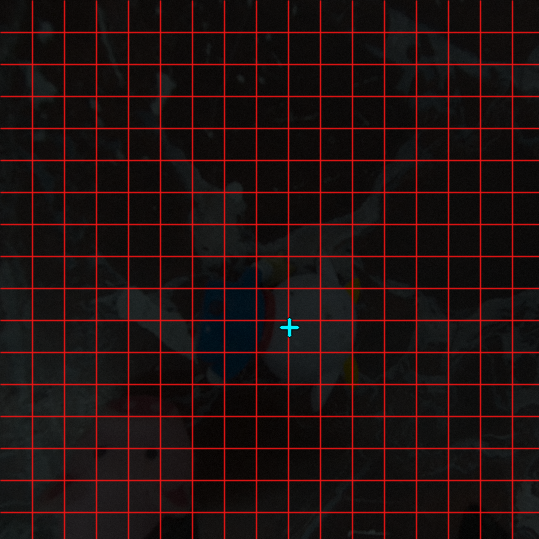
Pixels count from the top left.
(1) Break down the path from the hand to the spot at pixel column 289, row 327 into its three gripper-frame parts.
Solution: 0.7 centimetres left, 4.5 centimetres up, 1.8 centimetres forward.
